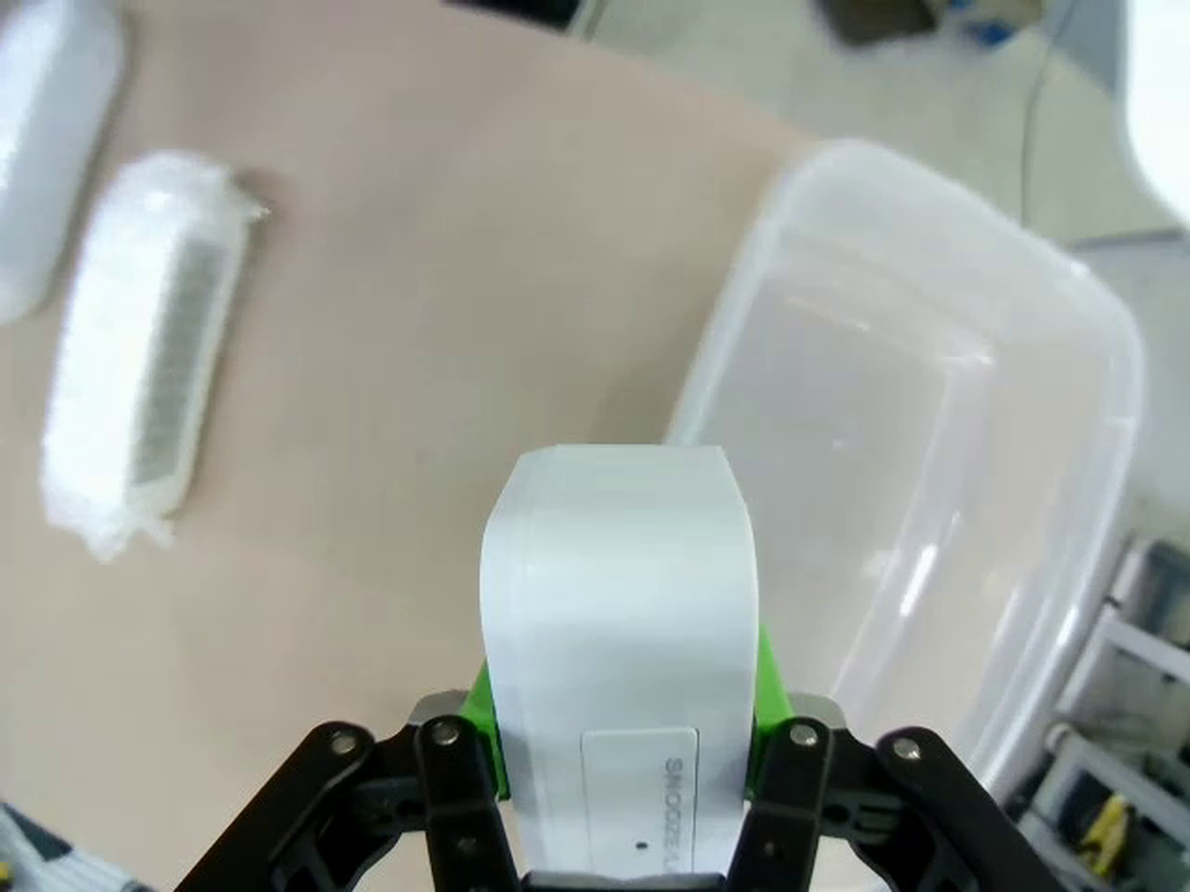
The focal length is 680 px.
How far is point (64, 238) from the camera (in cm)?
27.3
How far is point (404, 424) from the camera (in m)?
0.315
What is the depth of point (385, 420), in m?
0.314
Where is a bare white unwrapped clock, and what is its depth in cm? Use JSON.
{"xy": [623, 616], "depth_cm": 10.1}
